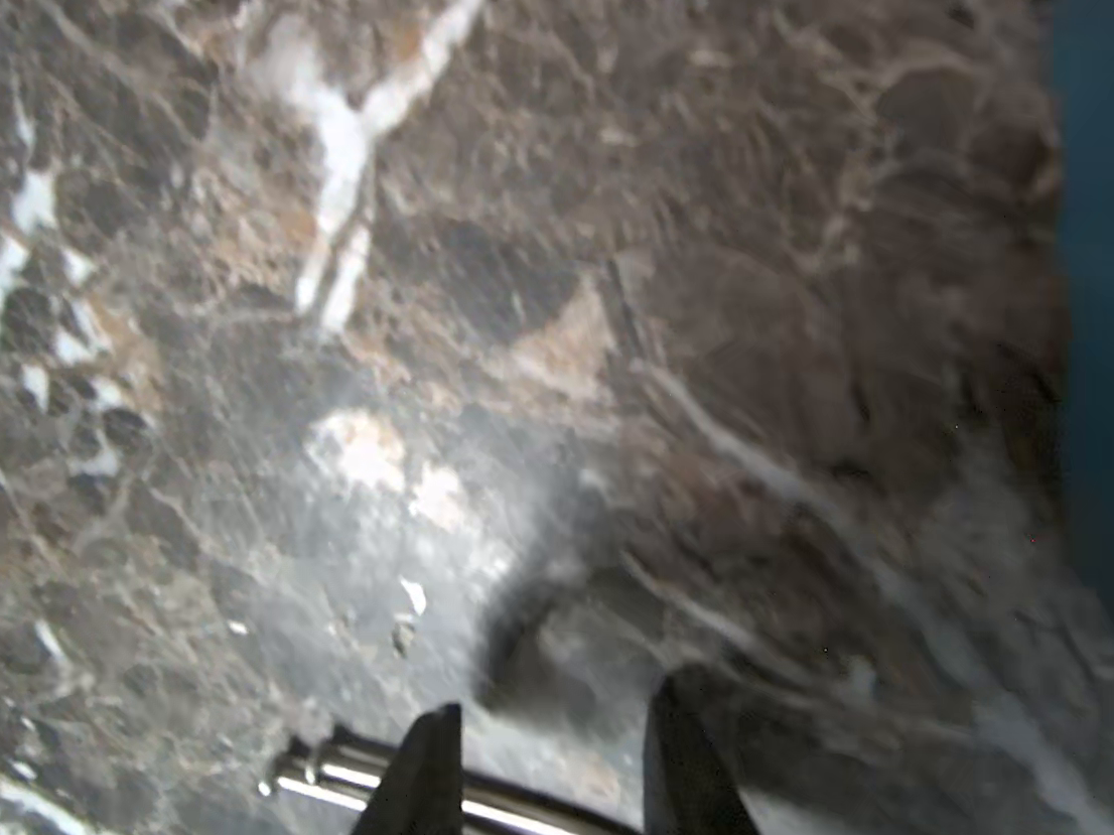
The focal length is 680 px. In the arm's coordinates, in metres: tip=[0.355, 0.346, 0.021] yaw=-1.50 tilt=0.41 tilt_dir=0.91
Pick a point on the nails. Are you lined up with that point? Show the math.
Nails: at (529, 829)
Going straight down, the gripper lands at: (561, 706)
Offset right in the image ≈ -0.005 m
Offset up in the image ≈ -0.022 m
Image right, in the arm's axes = (cos(yaw), sin(yaw)) = (cos(-1.50), sin(-1.50)) = (0.071, -0.997)
Image up, in the arm's axes = (-sin(yaw), cos(yaw)) = (0.997, 0.071)
Move = offset right × image right + offset up × image up = -0.005 × (0.071, -0.997) + (-0.022) × (0.997, 0.071) = (-0.022, 0.003) m
Target = tip + move = (0.355, 0.346) + (-0.022, 0.003) = (0.333, 0.349) m
Length of the move = √((-0.022)² + 0.003²) = 0.022 m
Lined up (within 0.02 m)? 0.022 ≥ 0.02, so no
